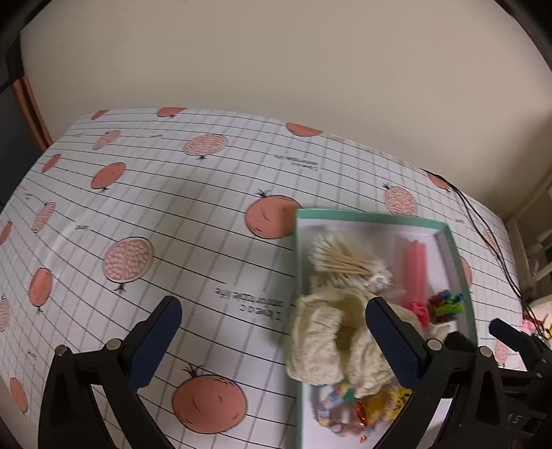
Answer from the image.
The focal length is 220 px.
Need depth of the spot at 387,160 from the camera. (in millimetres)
350
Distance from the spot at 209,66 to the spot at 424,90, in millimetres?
438
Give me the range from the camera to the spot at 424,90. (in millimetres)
280
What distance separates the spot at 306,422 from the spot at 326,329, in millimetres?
102
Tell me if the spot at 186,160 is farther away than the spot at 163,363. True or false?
True
